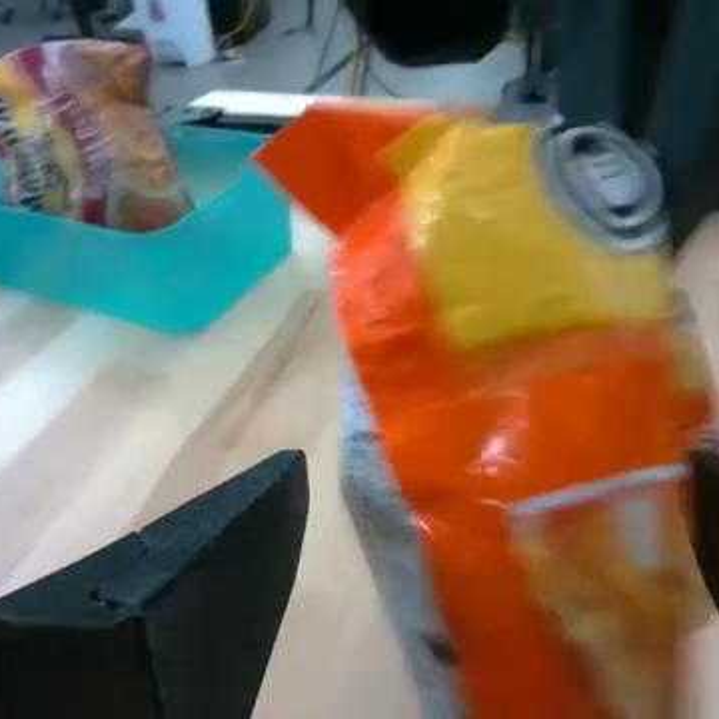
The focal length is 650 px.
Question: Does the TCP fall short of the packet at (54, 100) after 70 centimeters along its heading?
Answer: no

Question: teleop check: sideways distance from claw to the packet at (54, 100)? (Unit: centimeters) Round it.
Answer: left: 23

